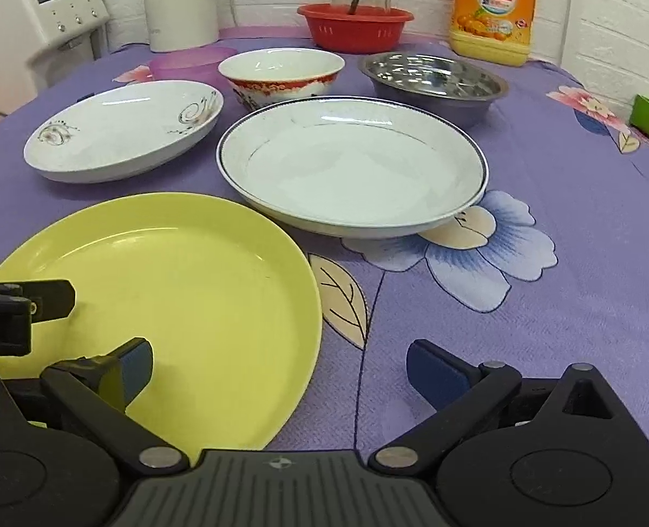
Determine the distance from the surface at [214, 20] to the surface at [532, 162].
22.7 inches
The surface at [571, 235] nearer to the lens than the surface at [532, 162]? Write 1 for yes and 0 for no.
1
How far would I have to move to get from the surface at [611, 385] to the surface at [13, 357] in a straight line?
11.4 inches
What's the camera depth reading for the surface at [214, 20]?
23.4 inches
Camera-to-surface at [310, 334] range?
6.2 inches
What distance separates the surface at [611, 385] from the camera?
6.0 inches
